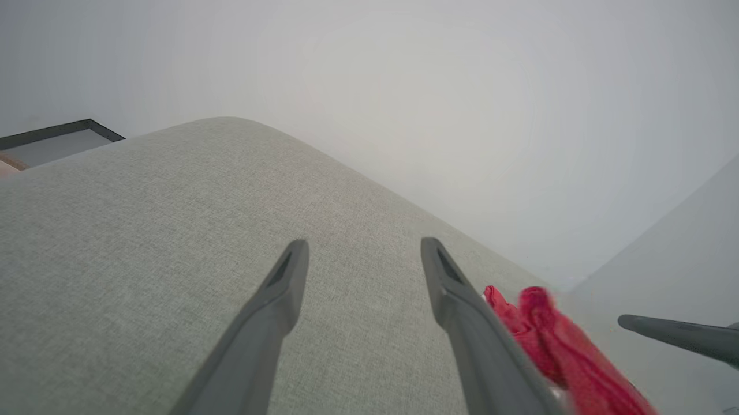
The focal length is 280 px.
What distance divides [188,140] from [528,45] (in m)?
0.569

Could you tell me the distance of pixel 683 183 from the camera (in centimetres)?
55.7

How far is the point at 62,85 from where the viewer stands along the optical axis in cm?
75.8

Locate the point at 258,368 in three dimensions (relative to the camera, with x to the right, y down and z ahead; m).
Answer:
(-0.025, 0.039, 0.064)

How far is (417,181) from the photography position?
0.673 m

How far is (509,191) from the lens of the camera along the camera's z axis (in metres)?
0.641

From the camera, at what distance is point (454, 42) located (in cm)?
52.1

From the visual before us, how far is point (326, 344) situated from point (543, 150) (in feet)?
1.927

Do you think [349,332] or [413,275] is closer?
[349,332]

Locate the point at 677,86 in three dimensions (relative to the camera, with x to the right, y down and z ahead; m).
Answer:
(0.565, -0.208, 0.486)

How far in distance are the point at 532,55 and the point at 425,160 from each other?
0.281 m

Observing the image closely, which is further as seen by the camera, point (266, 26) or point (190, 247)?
point (266, 26)

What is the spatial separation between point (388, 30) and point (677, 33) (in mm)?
497

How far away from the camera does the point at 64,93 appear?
30.07 inches

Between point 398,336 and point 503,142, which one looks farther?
point 503,142

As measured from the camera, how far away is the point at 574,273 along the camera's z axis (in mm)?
704

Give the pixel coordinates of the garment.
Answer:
(545, 331)

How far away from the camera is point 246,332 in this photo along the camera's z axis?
0.069 metres
